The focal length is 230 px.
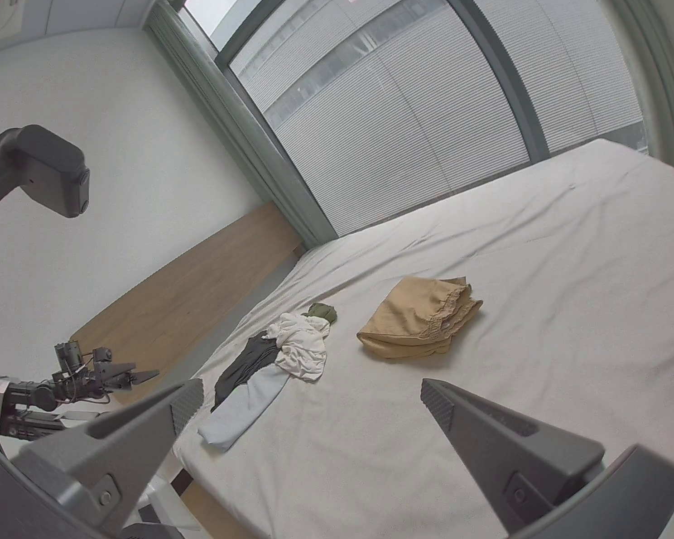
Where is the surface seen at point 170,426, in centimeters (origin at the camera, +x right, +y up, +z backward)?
(-5.6, -5.5, -5.9)

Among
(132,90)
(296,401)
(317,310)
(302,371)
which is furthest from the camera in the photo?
(132,90)

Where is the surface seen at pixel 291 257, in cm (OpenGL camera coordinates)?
(-32.4, 8.4, -166.6)

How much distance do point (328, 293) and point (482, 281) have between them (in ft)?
1.873

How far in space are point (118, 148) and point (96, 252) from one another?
62.0 cm

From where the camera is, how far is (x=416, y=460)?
29.5cm

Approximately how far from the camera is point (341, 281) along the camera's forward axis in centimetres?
99.1

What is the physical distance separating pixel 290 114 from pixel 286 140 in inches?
7.32

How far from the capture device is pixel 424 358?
1.521 feet

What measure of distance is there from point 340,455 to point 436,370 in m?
0.241

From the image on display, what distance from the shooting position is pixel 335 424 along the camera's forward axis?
43.1 centimetres

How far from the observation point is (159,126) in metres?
1.078

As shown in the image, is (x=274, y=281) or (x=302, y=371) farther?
(x=274, y=281)

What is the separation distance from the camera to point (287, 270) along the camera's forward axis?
1.579 meters

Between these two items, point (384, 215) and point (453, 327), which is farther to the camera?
point (384, 215)

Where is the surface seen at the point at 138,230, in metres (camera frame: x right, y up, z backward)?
(-0.994, 0.195, -0.928)

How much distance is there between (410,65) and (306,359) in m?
1.477

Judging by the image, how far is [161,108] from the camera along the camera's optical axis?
1.096 m

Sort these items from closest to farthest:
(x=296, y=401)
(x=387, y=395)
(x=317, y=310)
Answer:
(x=387, y=395), (x=296, y=401), (x=317, y=310)

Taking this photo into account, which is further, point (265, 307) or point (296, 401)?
point (265, 307)

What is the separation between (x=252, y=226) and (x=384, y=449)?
55.20 inches

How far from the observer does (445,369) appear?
41.2 centimetres

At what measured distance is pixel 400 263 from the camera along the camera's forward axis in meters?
0.857
